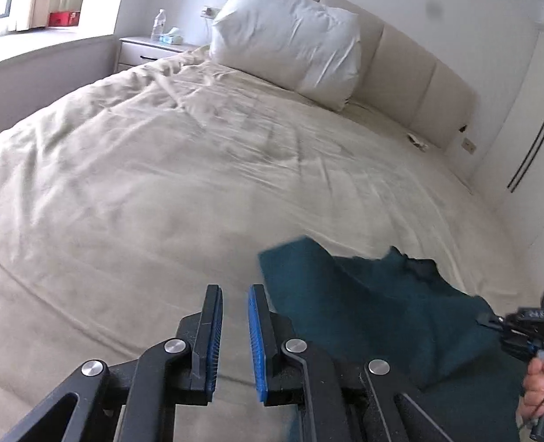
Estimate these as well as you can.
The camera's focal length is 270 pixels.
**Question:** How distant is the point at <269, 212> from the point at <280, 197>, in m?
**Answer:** Just about 0.048 metres.

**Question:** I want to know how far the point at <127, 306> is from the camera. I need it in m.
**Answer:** Maybe 0.184 metres.

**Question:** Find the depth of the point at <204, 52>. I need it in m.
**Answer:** Somewhere near 1.095 metres.

